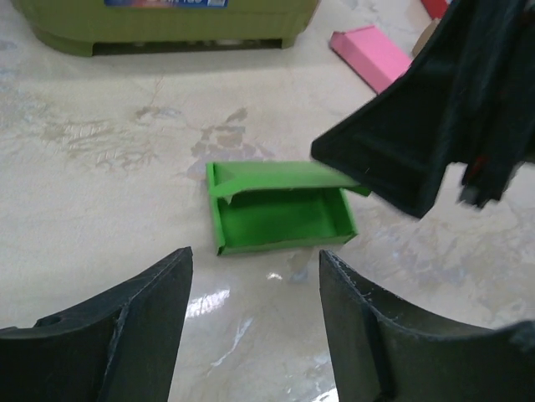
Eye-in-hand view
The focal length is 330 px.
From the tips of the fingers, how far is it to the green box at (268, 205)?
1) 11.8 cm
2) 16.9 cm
2
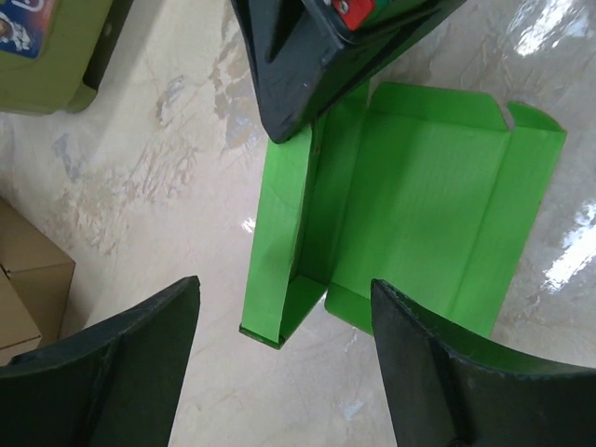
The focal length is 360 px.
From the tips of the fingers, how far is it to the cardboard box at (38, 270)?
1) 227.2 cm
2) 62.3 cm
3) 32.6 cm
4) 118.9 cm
3
